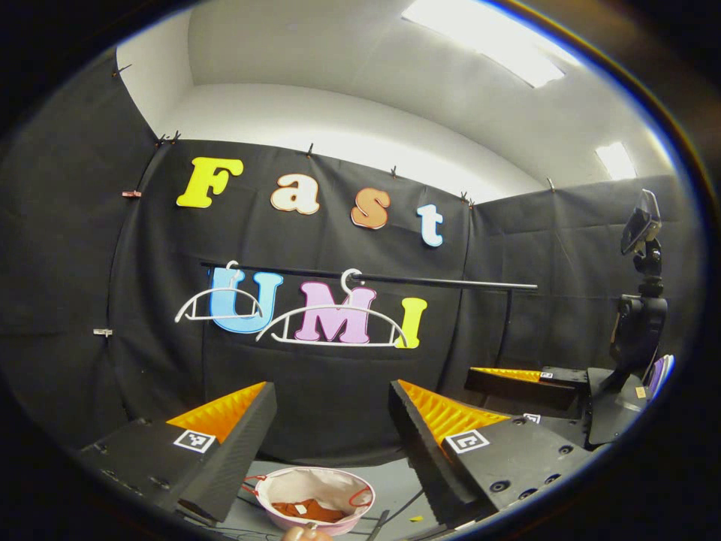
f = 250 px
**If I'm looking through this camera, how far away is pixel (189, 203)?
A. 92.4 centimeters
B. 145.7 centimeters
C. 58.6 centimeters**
A

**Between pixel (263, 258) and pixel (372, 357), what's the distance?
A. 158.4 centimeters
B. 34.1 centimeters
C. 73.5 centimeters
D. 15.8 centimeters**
C

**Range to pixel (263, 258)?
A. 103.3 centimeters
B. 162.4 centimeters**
A

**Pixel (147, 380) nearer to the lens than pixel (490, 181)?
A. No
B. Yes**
B

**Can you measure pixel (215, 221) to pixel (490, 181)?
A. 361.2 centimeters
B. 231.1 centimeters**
B

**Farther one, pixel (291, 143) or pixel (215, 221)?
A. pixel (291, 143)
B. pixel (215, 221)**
A

